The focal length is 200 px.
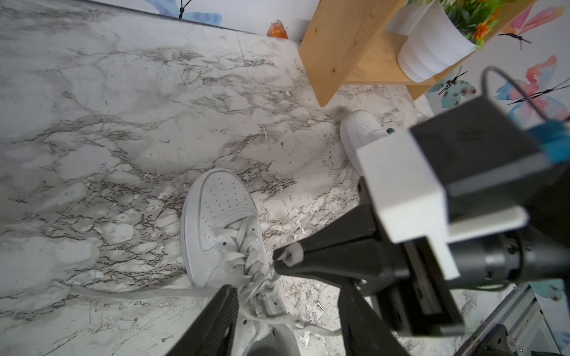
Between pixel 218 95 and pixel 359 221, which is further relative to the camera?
pixel 218 95

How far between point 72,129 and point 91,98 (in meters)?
0.050

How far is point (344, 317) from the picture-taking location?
8.8 cm

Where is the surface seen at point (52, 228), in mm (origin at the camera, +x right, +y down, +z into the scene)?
(-267, 50, 226)

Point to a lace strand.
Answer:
(266, 277)

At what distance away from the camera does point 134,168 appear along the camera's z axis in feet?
0.903

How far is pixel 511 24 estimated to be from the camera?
52.4cm

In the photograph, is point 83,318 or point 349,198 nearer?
point 83,318

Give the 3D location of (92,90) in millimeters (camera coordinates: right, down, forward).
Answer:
(-279, -123, 285)

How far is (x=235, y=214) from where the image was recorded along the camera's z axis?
24.1 cm

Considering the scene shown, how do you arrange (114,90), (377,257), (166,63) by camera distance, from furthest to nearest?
1. (166,63)
2. (114,90)
3. (377,257)

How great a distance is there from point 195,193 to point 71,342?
183 mm

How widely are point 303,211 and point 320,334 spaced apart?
0.579 feet

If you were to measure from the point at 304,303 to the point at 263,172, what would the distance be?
0.206 meters

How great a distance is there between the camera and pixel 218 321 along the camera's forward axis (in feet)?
0.242

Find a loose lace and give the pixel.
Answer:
(125, 294)

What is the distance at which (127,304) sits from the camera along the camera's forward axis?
0.757 ft

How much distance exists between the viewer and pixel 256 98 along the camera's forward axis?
39.0cm

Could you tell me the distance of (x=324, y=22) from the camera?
383mm
